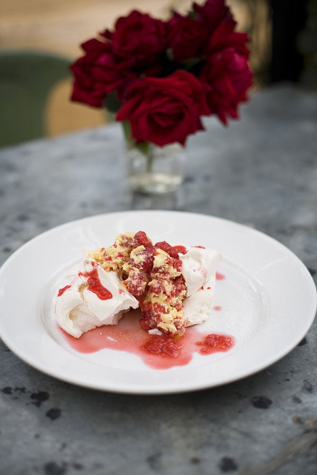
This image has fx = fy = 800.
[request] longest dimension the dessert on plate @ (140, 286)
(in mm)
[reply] Roughly 138 millimeters
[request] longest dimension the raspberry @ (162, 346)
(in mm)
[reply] Roughly 31 millimeters
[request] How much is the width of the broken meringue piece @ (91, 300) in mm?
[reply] Roughly 62 millimeters
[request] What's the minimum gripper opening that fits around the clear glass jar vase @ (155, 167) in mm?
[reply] Roughly 71 millimeters
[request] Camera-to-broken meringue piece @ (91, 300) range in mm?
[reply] Roughly 673 millimeters
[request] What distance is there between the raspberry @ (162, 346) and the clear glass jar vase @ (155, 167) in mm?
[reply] Roughly 358 millimeters
